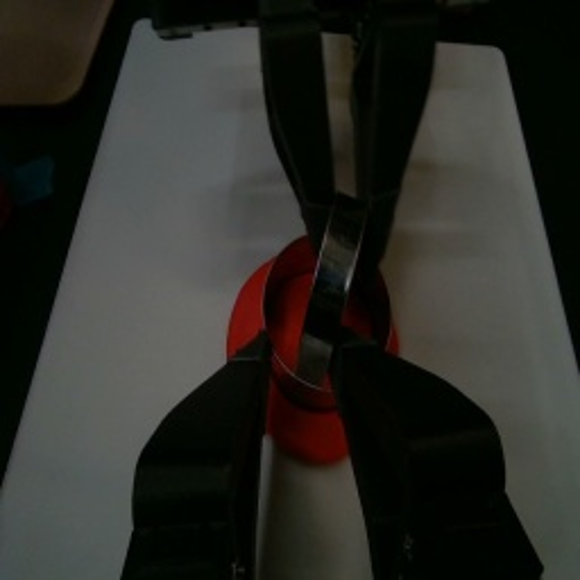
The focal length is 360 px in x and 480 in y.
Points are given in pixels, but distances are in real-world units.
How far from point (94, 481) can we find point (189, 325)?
5.7 centimetres

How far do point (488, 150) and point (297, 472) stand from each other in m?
0.155

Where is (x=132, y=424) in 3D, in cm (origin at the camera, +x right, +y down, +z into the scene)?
(-6.3, 4.0, 14.0)

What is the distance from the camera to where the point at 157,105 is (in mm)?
186

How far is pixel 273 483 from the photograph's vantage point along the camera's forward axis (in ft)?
0.444

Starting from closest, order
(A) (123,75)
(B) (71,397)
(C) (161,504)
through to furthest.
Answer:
(C) (161,504) → (B) (71,397) → (A) (123,75)

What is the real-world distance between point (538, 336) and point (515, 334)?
0.034 ft

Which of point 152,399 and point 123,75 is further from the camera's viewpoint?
point 123,75

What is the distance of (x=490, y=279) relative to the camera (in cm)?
16.3

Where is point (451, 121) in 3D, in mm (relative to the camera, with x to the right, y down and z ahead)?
(87, -68, 189)

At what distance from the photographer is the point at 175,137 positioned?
0.181 metres

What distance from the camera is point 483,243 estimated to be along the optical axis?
0.168 metres

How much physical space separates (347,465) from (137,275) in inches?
4.31

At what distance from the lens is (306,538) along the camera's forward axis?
0.130 meters

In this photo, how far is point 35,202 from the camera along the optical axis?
0.167 metres

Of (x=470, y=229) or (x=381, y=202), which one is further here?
(x=470, y=229)

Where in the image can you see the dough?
[277,388]

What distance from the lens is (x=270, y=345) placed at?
129 mm
